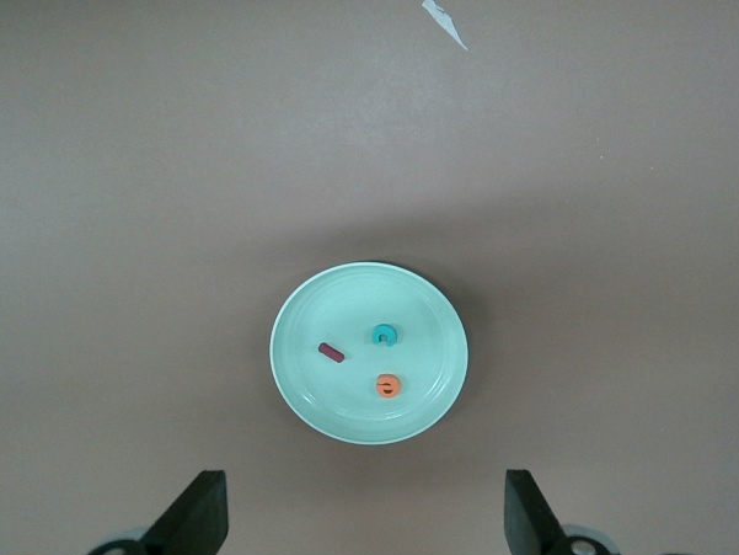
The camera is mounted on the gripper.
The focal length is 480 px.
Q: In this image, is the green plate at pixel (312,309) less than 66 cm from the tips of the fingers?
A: Yep
